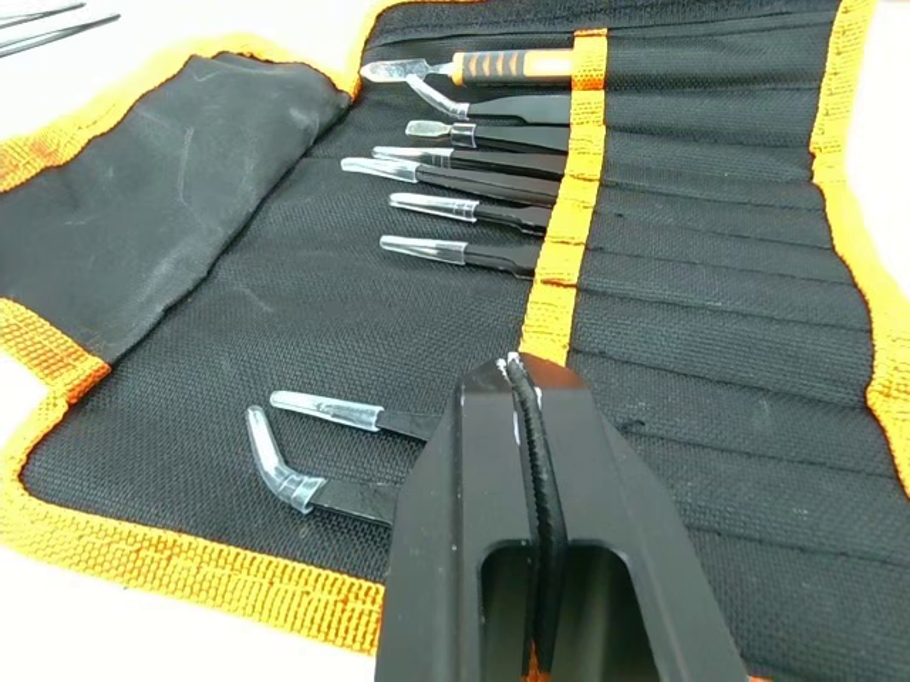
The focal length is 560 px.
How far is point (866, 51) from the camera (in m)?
0.16
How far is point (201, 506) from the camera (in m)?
0.10
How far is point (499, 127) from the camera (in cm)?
17.5
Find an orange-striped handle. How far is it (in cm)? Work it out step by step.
Position in the image: (506, 67)
Opposite edges: (454, 68), (572, 66)
Apparent size = sqrt((572 - 454)^2 + (68 - 66)^2) = 118 px
Physical size ≈ 3.9 cm
Distance from the camera = focal length * physical size / apparent size = 560 * 3.9 / 118 = 18.5 cm
